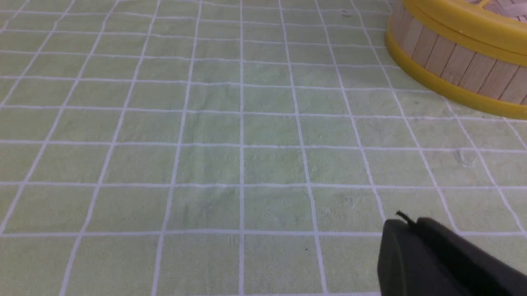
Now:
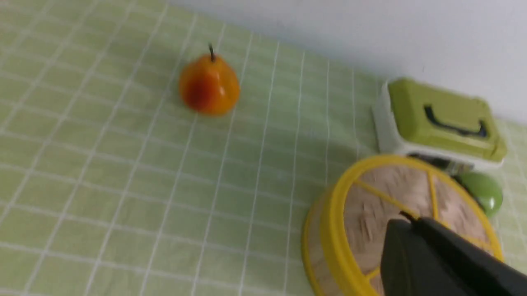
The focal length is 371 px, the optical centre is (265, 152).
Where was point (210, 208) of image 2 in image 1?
[288, 37]
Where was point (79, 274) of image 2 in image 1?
[177, 86]
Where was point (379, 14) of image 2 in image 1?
out of view
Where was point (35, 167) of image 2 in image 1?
[110, 29]
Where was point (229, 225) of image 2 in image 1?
[313, 45]
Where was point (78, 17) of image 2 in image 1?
out of view
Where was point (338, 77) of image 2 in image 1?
out of view
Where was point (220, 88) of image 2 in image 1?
out of view
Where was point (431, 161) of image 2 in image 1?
out of view
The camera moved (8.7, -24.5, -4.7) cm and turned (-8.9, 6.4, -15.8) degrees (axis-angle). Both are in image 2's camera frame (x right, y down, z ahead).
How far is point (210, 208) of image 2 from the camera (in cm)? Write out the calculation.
Match in image 1: (288, 37)
Lens distortion: small
With the camera's turn undone = (288, 37) rotated by (8.9, -6.4, 15.8) degrees = (287, -23)
Shift in y = -23 − 208 = -231 px
Pixels from centre = -23 − 152 = -175 px
Depth = (focal length × move down − pixels from centre × move ahead) / shift = (371 × (-24.5) − (-175) × (-4.7)) / (-231) = (-9089.5 − 822.5) / (-231) = -9912 / (-231) = 42.9 cm
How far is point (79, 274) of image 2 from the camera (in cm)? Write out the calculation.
Match in image 1: (177, 86)
Lens distortion: small
With the camera's turn undone = (177, 86) rotated by (8.9, -6.4, 15.8) degrees = (159, -8)
Shift in y = -8 − 274 = -282 px
Pixels from centre = -8 − 152 = -160 px
Depth = (focal length × move down − pixels from centre × move ahead) / shift = (371 × (-24.5) − (-160) × (-4.7)) / (-282) = (-9089.5 − 752) / (-282) = -9841.5 / (-282) = 34.9 cm
